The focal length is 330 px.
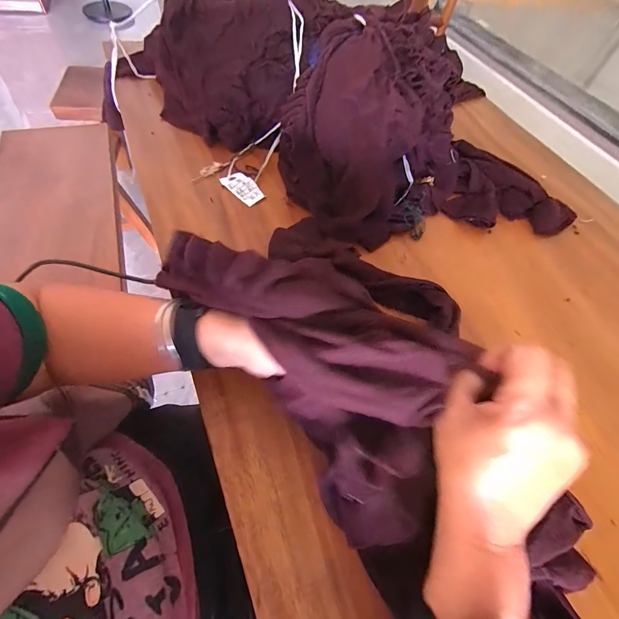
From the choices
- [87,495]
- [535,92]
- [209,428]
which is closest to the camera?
[87,495]

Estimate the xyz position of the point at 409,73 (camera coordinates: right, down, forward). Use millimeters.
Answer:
(138, -324, 461)

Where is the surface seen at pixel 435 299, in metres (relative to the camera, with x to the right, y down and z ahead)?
(0.150, -0.012, 0.396)

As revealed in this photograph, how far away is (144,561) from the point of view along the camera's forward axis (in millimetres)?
254

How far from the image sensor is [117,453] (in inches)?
12.57

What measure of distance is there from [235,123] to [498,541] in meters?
0.630

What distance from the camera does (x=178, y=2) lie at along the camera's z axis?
544 mm

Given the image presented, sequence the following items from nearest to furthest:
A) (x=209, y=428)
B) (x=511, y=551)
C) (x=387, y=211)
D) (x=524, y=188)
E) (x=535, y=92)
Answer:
1. (x=511, y=551)
2. (x=209, y=428)
3. (x=387, y=211)
4. (x=524, y=188)
5. (x=535, y=92)

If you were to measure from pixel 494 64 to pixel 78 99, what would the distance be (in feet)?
4.900

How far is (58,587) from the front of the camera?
0.195 metres

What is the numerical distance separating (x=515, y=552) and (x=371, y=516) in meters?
0.097

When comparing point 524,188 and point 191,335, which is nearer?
point 191,335

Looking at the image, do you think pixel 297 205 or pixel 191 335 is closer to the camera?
pixel 191 335

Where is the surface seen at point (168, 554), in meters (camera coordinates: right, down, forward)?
(-0.122, 0.212, 0.289)

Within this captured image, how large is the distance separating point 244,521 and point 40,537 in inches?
6.02

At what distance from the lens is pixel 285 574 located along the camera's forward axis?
0.275 meters

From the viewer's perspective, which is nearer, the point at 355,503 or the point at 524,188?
the point at 355,503

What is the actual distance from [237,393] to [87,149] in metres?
0.912

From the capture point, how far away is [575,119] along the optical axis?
1189 millimetres

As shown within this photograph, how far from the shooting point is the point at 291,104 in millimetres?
472

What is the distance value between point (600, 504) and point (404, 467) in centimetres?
26.4

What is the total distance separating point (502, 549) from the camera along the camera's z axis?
18.6cm

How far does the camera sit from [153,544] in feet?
0.881
